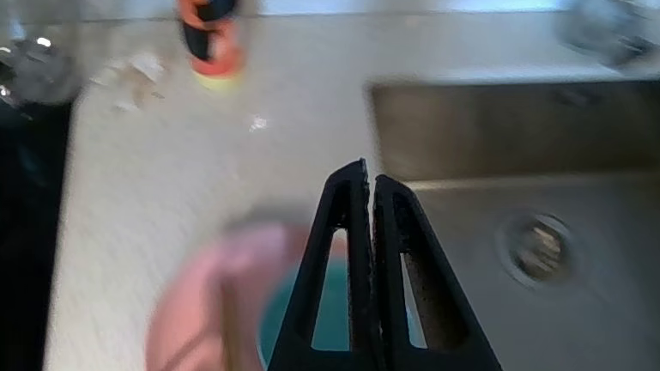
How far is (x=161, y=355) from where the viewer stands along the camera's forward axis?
412 millimetres

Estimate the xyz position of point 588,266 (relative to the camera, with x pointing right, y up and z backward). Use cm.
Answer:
(33.3, -10.5, -72.4)

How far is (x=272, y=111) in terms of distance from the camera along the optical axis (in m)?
0.551

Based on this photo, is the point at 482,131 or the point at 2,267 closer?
the point at 2,267

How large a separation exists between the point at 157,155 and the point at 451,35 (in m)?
0.342

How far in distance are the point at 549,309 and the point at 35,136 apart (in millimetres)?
609

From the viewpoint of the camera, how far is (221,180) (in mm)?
507

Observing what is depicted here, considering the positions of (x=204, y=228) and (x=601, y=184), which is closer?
(x=204, y=228)

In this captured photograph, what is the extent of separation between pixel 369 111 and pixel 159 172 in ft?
0.700

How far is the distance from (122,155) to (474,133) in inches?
15.72

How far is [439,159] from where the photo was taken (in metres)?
0.709

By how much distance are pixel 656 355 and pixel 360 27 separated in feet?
1.728

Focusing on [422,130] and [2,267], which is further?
[422,130]

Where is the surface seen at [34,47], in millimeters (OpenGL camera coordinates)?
(-265, 123, -494)

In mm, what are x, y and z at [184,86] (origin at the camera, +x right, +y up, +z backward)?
(-145, 98, -553)

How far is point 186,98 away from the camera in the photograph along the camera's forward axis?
0.546 metres

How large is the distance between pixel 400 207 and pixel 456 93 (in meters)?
0.523

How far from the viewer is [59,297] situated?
44.1 cm

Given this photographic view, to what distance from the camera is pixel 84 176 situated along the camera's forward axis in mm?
494

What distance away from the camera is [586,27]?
609mm

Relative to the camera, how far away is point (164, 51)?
1.872 feet
